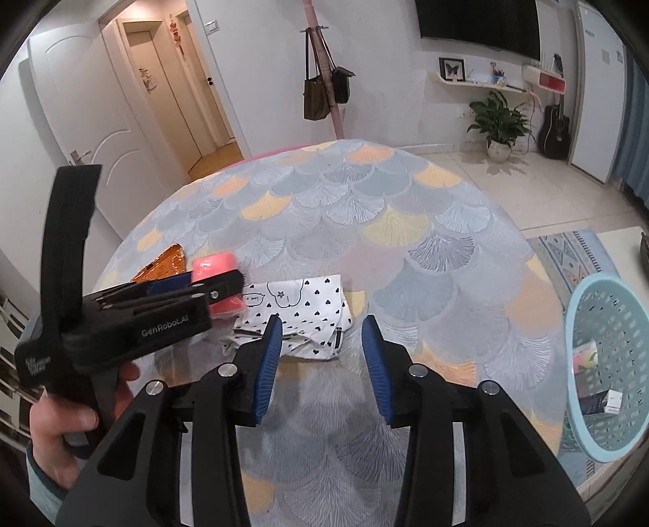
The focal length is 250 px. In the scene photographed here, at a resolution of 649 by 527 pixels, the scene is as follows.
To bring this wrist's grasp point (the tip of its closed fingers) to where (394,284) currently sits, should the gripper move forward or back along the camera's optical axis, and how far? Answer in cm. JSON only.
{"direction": "forward", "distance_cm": 4.5}

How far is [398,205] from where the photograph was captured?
223 millimetres

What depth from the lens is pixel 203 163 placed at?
8.468 feet

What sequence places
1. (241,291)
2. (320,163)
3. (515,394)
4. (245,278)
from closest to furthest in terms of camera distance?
(515,394) < (241,291) < (245,278) < (320,163)

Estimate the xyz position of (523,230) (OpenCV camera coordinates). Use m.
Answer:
(1.080, -0.184, 1.026)

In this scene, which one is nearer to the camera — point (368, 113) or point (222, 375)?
point (222, 375)

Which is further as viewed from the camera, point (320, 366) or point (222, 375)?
point (320, 366)

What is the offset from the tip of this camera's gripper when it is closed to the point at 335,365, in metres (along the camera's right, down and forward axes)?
(0.006, 0.028, 0.019)

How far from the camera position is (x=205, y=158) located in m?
2.67

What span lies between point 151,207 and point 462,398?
2.06 meters

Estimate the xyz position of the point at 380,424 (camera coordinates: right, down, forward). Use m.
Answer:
(0.032, 0.092, 0.119)

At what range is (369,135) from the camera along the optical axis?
156.1 cm

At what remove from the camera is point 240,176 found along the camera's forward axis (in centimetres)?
33.2

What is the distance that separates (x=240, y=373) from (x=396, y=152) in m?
0.29

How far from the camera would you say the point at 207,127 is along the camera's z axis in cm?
256.5

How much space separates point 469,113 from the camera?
135.0 centimetres

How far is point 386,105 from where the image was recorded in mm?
1387

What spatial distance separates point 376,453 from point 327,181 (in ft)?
0.85

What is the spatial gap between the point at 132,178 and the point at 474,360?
199.8 centimetres

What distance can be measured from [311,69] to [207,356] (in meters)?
1.48

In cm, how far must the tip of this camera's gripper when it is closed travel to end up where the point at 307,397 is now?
4.9

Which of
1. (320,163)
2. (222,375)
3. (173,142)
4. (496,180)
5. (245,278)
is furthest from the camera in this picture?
(173,142)

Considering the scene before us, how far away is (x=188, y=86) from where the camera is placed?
210.2 cm

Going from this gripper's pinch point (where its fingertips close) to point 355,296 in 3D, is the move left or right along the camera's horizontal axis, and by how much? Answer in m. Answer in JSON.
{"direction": "right", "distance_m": 0.021}

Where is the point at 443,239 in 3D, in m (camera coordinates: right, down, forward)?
(0.097, -0.020, 0.189)

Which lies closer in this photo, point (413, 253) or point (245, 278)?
point (413, 253)

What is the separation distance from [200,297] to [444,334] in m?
0.15
